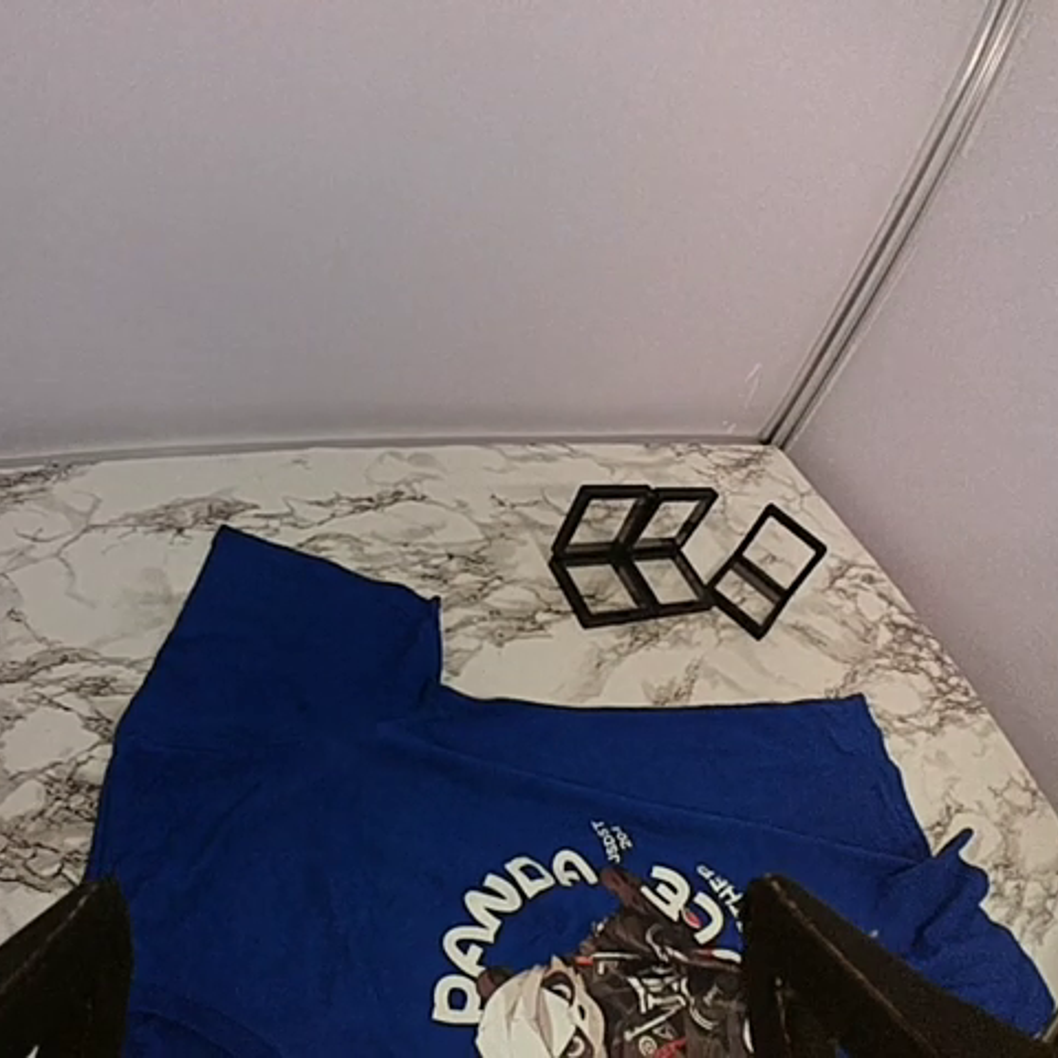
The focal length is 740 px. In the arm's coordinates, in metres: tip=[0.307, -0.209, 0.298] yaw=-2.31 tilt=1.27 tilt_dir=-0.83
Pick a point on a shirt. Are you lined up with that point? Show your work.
Shirt: at (364, 860)
Where the gripper would land, going straight down: below the picture
Error right in the picture ≈ 0.044 m
Error up in the picture ≈ 0.130 m
Picture right, in the arm's axes = (cos(yaw), sin(yaw)) = (cos(-2.31), sin(-2.31)) = (-0.674, -0.739)
Picture up, in the arm's axes = (-sin(yaw), cos(yaw)) = (0.739, -0.674)
Move = error right × picture right + error up × picture up = 0.044 × (-0.674, -0.739) + 0.130 × (0.739, -0.674) = (0.066, -0.120) m
Goal = tip + move = (0.307, -0.209) + (0.066, -0.120) = (0.373, -0.329) m
Distance to move = √(0.066² + (-0.120)²) = 0.137 m
Lined up (within 0.02 m)? 0.137 ≥ 0.02, so no
